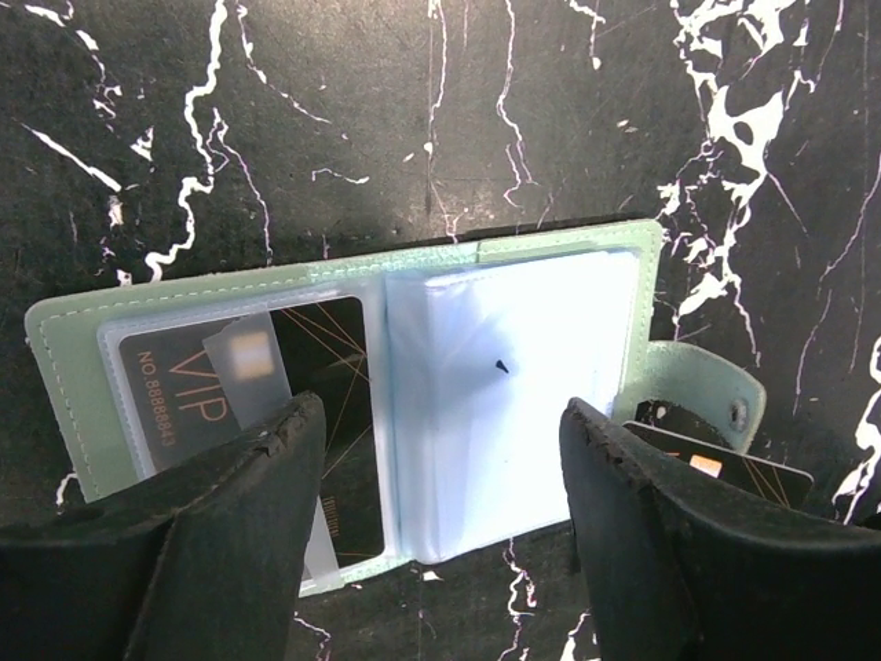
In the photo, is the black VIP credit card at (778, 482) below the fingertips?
yes

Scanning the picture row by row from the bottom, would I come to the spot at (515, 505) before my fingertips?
yes

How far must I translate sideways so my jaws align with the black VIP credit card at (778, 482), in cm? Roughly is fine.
10 to the right

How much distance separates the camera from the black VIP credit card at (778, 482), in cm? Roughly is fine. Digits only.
17

